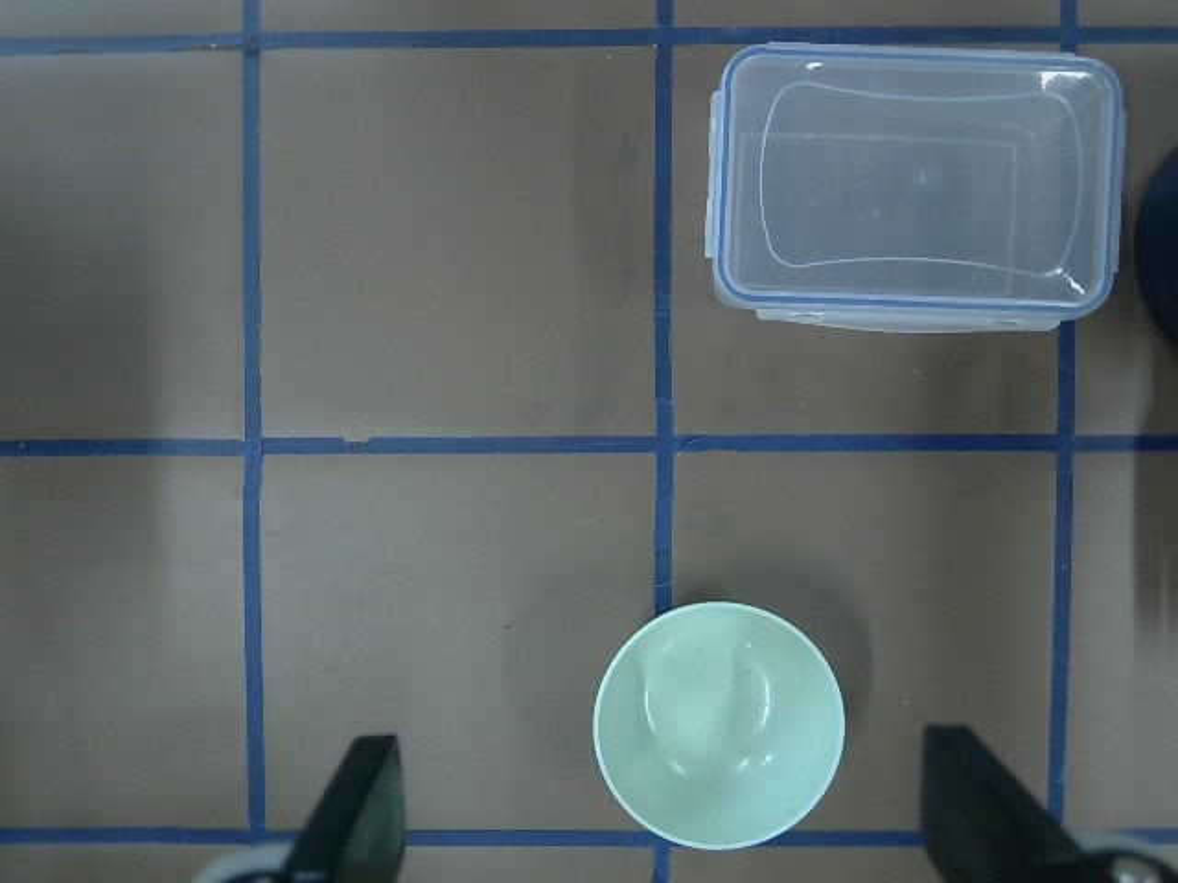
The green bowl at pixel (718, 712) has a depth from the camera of 50cm.
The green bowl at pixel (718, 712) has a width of 13cm.
